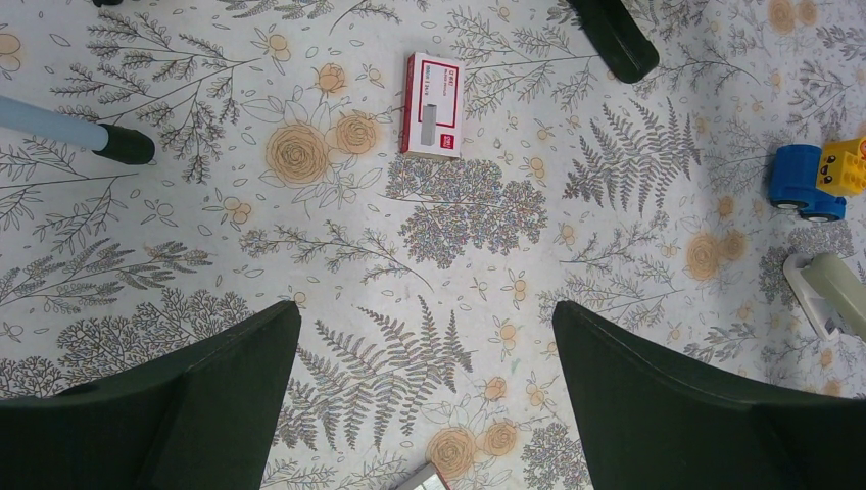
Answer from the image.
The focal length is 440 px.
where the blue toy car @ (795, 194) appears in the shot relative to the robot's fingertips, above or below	Above.
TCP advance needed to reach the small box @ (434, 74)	201 millimeters.
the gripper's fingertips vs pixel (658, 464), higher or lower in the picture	Higher.
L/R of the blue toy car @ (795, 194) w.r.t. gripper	Right.
